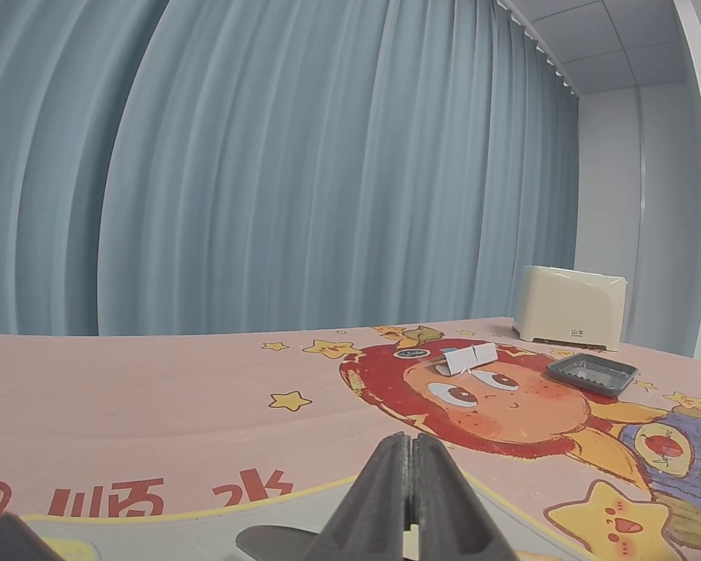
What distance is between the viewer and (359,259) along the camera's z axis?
44.19 inches

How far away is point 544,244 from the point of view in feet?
6.284

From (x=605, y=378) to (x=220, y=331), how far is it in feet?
3.241

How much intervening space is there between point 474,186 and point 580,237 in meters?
1.694

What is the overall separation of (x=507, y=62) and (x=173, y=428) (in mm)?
2358

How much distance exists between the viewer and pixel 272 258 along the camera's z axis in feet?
3.267

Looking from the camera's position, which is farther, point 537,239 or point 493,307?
point 537,239

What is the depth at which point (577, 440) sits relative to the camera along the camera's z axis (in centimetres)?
17.9

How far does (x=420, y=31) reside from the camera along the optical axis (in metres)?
1.151

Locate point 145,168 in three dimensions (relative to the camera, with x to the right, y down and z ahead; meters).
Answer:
(-0.589, -0.315, 0.733)

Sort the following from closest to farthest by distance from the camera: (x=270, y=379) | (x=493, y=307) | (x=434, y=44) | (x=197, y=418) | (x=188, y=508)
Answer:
(x=188, y=508) → (x=197, y=418) → (x=270, y=379) → (x=434, y=44) → (x=493, y=307)

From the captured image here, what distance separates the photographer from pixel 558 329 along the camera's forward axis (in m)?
0.494

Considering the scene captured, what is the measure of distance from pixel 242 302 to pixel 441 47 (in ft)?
4.998

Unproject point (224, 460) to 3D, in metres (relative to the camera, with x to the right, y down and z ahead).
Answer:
(-0.082, 0.111, 0.162)

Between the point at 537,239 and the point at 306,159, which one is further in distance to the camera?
the point at 537,239

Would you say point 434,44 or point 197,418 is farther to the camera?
point 434,44

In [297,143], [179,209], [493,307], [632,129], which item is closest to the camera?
[179,209]

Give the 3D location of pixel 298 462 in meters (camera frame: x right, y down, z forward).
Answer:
(-0.037, 0.115, 0.169)

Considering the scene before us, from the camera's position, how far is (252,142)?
0.890 meters

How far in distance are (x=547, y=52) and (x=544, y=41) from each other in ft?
0.390

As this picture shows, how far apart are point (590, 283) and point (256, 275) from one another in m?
0.921

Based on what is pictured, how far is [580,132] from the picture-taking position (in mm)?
2193

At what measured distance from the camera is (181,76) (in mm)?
744
